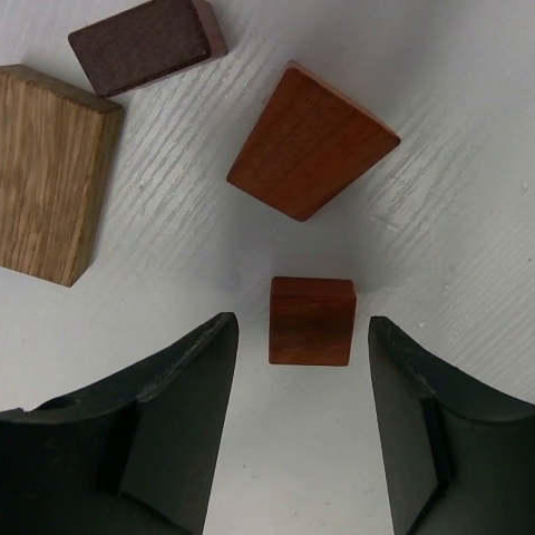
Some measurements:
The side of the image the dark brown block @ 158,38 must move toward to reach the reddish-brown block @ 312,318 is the right.
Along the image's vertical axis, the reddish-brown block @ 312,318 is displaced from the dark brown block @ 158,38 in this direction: down.
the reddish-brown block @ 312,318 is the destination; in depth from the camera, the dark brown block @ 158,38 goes farther
